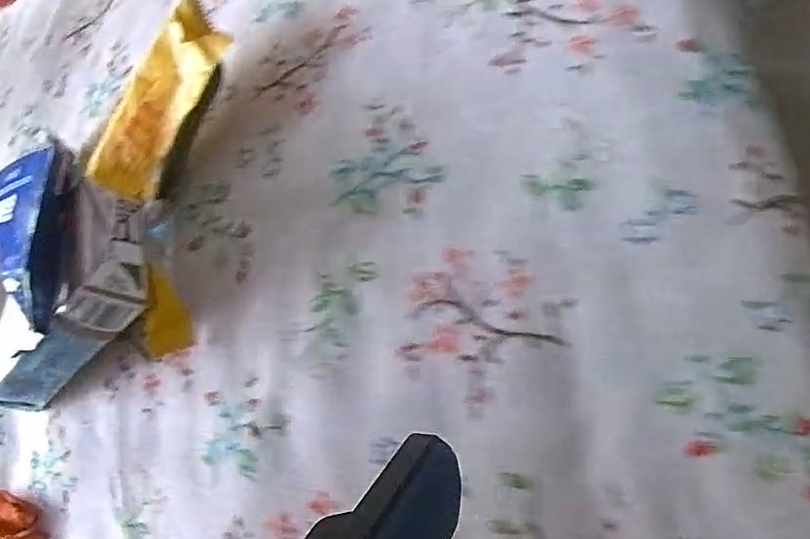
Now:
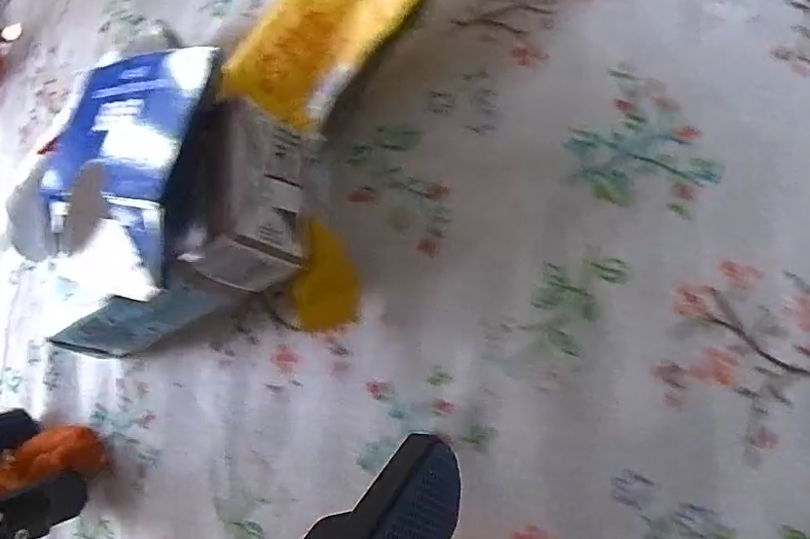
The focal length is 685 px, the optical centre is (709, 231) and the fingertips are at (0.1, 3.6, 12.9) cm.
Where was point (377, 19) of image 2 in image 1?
[188, 100]
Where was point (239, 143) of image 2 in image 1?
[87, 216]
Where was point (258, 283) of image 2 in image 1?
[120, 325]
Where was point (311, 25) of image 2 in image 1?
[146, 113]
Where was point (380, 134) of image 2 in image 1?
[205, 192]
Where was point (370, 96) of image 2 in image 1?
[194, 163]
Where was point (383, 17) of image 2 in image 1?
[191, 97]
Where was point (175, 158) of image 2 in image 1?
[33, 234]
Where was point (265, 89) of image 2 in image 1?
[120, 171]
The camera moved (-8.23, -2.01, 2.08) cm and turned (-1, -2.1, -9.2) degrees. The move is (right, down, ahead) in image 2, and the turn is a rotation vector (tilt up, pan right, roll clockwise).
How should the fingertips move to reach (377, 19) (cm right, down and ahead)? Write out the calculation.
In image 1: (188, 100)
Lens distortion: too large to triangulate
Depth by eye ≈ 20.2 cm
Right of the camera ≈ -11.1 cm
Down from the camera ≈ -7.1 cm
From the fingertips = (right, down, depth) - fingertips = (-11.1, -7.1, 20.2) - (0.1, 3.6, 12.9) = (-11.2, -10.7, 7.3) cm
If I closed now, would that point be between the fingertips? no
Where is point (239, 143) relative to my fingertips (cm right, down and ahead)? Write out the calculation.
In image 1: (87, 216)
Lens distortion: too large to triangulate
Depth by eye ≈ 15.0 cm
Right of the camera ≈ -12.5 cm
Down from the camera ≈ -2.3 cm
From the fingertips = (right, down, depth) - fingertips = (-12.5, -2.3, 15.0) - (0.1, 3.6, 12.9) = (-12.6, -5.9, 2.1) cm
If I closed now, would that point be between the fingertips? no
